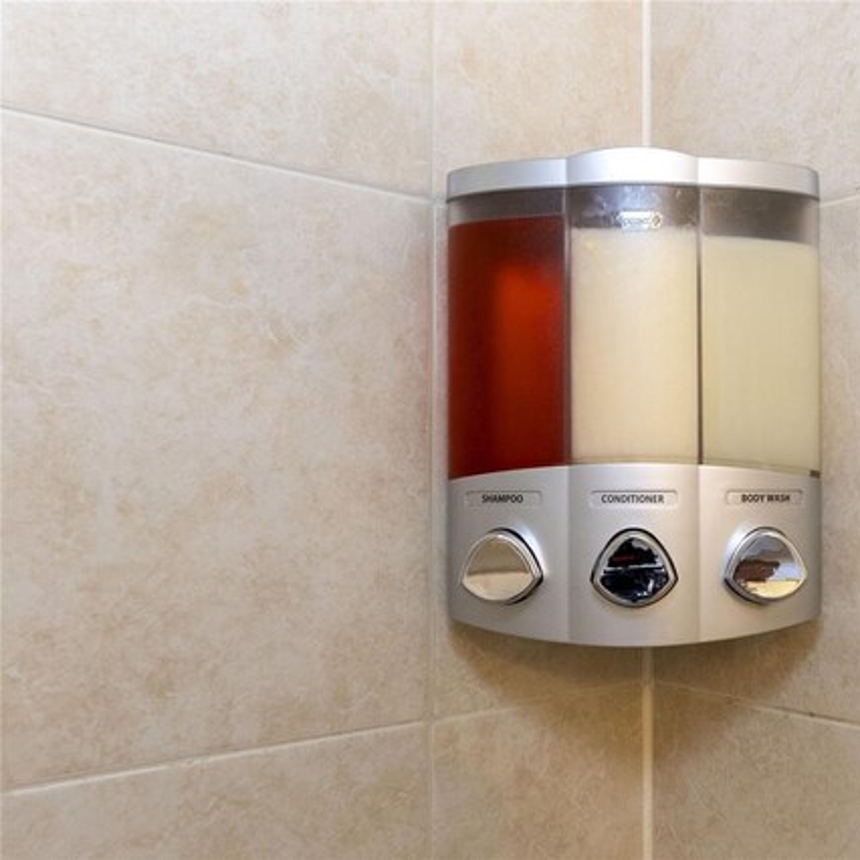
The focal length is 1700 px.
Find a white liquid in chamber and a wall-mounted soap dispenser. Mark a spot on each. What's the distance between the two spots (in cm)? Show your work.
White liquid in chamber: at (760, 352), depth ≈ 92.6 cm
Wall-mounted soap dispenser: at (634, 396), depth ≈ 90.2 cm
Difference across the image ≈ 7.2 cm
Depth difference = 92.6 − 90.2 = 2.4 cm
Straight-line distance = √(difference across the image² + depth difference²) = √(7.2² + 2.4²) = 7.6 cm
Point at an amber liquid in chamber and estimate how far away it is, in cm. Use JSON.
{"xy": [505, 346], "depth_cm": 92.1}
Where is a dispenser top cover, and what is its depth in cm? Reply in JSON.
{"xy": [630, 172], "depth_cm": 90.2}
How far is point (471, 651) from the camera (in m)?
0.972
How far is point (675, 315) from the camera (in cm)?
90.9
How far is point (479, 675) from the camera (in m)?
0.975
